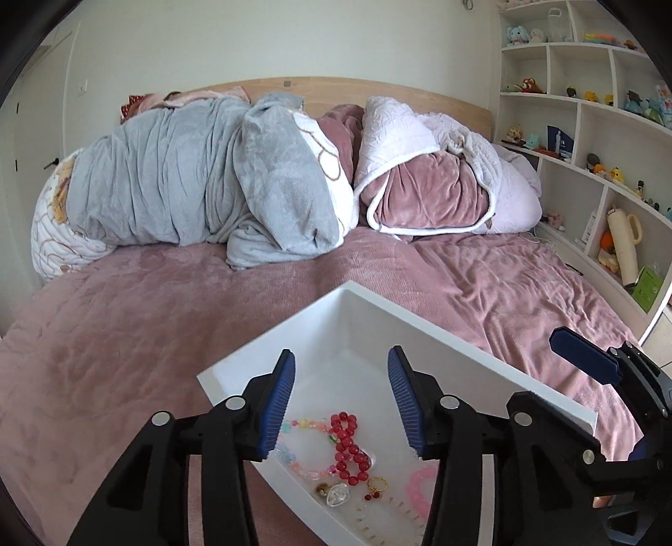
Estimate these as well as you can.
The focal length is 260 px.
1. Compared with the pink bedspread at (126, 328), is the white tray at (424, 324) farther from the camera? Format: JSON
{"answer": false}
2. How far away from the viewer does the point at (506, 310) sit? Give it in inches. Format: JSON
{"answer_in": 18.5}
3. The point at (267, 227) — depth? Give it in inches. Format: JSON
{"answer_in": 18.3}
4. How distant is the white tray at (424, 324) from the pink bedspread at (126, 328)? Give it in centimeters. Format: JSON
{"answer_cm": 48.9}
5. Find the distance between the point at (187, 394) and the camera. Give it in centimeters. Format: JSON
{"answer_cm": 26.4}
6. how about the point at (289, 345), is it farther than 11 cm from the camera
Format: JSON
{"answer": true}
